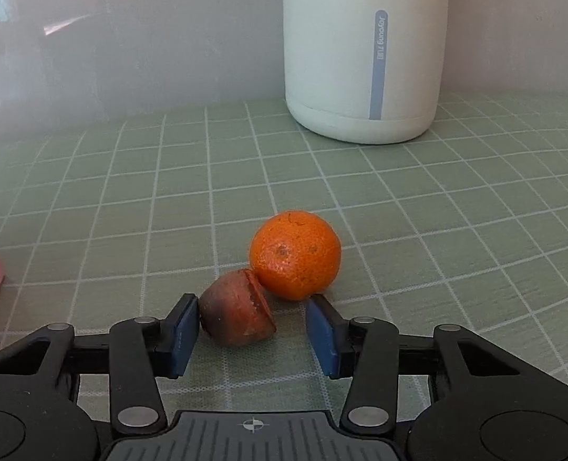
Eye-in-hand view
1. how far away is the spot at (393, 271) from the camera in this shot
19.3 cm
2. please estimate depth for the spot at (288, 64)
29.0 cm
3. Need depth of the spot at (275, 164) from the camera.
27.1 cm
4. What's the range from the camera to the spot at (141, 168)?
26.9 cm
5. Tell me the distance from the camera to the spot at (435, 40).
24.8 cm
